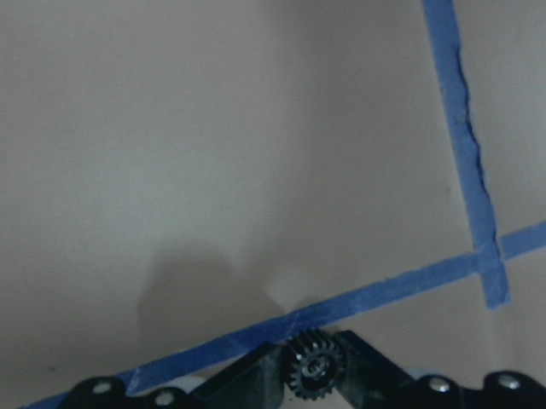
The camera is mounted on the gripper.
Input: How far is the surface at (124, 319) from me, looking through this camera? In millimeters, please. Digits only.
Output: 140
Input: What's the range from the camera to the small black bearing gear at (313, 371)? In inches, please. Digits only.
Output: 5.2
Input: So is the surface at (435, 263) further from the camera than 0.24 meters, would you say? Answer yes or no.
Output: no
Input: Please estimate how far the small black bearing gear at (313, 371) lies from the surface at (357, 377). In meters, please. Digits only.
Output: 0.018
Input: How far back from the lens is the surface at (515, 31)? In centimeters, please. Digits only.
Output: 13.0
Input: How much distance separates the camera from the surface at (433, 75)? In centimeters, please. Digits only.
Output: 13.1
